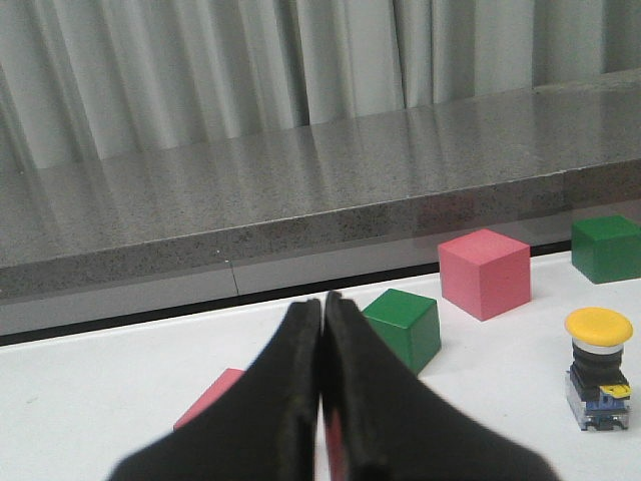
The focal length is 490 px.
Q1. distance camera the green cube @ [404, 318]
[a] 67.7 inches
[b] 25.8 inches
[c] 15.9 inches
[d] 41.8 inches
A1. c

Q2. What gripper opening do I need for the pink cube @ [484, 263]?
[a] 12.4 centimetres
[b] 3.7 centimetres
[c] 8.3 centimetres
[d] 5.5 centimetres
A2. c

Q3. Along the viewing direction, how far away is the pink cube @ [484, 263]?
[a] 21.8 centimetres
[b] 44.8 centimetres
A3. b

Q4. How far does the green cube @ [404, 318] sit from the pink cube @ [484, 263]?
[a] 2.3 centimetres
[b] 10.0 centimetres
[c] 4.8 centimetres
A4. b

